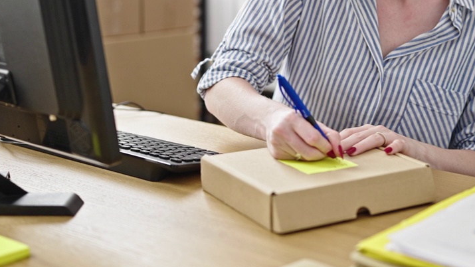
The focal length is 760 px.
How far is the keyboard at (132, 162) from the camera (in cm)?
124.4
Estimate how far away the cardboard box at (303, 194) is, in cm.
104.7
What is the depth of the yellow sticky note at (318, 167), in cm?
109.0
